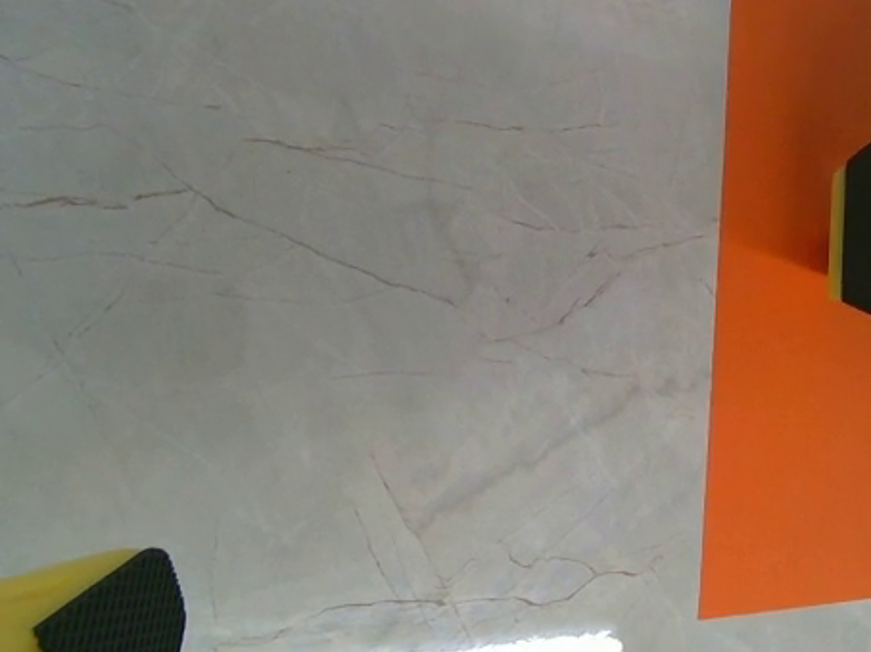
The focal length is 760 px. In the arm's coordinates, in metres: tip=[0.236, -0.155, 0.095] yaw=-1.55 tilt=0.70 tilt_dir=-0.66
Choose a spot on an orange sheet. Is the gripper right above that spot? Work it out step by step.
Orange sheet: at (856, 472)
Where the gripper would land: (370, 487)
Error right in the picture ≈ 0.147 m
Error up in the picture ≈ -0.008 m
Picture right, in the arm's axes = (cos(yaw), sin(yaw)) = (cos(-1.55), sin(-1.55)) = (0.021, -1.000)
Picture up, in the arm's axes = (-sin(yaw), cos(yaw)) = (1.000, 0.021)
Move = error right × picture right + error up × picture up = 0.147 × (0.021, -1.000) + (-0.008) × (1.000, 0.021) = (-0.005, -0.147) m
Target = tip + move = (0.236, -0.155) + (-0.005, -0.147) = (0.231, -0.302) m
Distance to move = √((-0.005)² + (-0.147)²) = 0.147 m
Lined up (within 0.02 m)? 0.147 ≥ 0.02, so no
